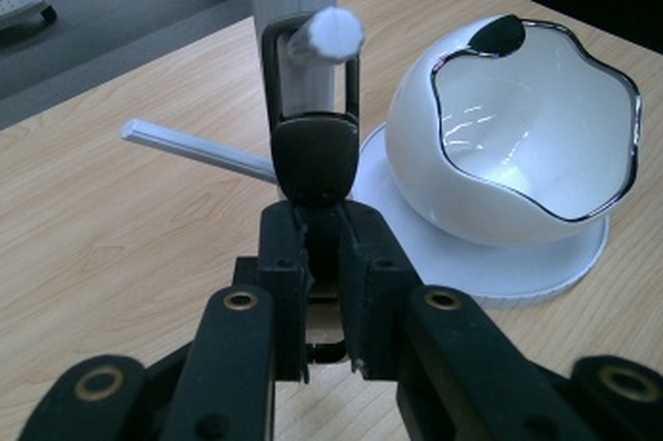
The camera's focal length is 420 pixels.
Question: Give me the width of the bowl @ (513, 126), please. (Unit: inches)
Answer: 5.3

